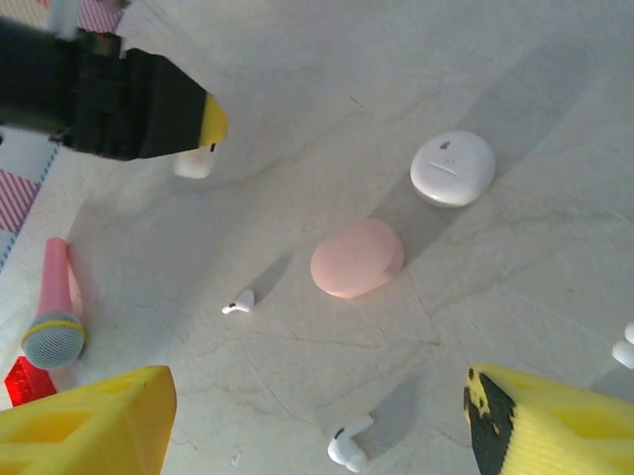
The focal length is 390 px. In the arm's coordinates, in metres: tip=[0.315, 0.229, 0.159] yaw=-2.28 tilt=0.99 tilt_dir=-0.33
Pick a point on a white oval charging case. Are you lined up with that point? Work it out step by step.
White oval charging case: at (453, 168)
Where the gripper would land, going straight down: (451, 401)
Error right in the image: about 0.026 m
Error up in the image: about 0.126 m
Image right, in the arm's axes = (cos(yaw), sin(yaw)) = (cos(-2.28), sin(-2.28)) = (-0.651, -0.759)
Image up, in the arm's axes = (-sin(yaw), cos(yaw)) = (0.759, -0.651)
Move = error right * image right + error up * image up = 0.026 * (-0.651, -0.759) + 0.126 * (0.759, -0.651) = (0.079, -0.102) m
Target = tip + move = (0.315, 0.229) + (0.079, -0.102) = (0.394, 0.127) m
Length of the move = sqrt(0.079^2 + (-0.102)^2) = 0.129 m
Lined up (within 0.02 m)? 0.129 >= 0.02, so no
